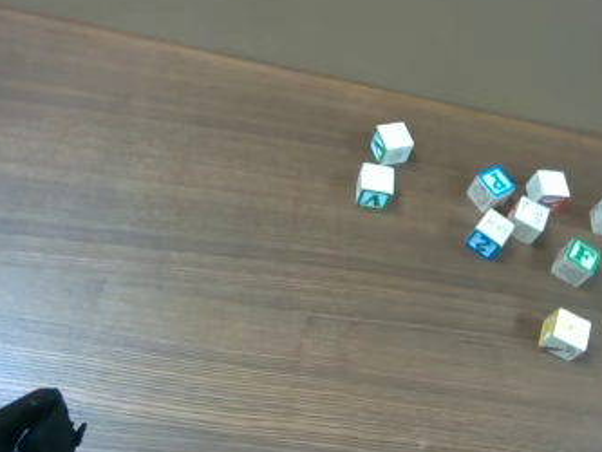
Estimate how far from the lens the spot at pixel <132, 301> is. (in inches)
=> 19.0 in.
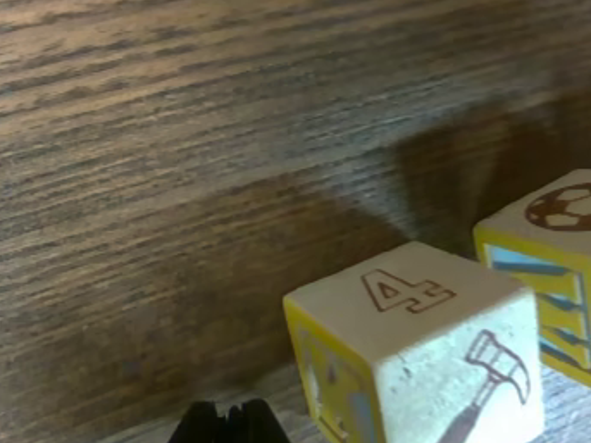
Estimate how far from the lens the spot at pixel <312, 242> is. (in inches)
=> 4.1 in.
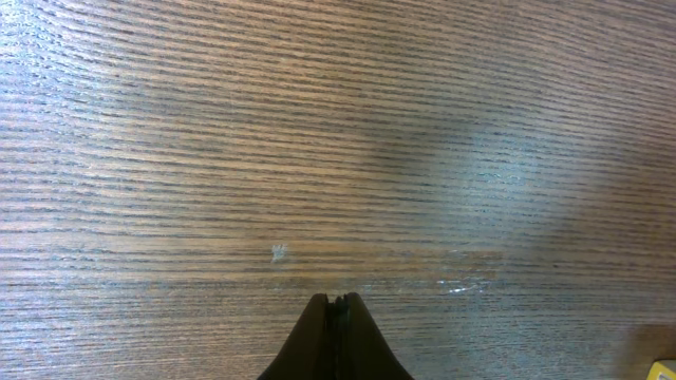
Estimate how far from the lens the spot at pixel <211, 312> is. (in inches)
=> 4.6 in.
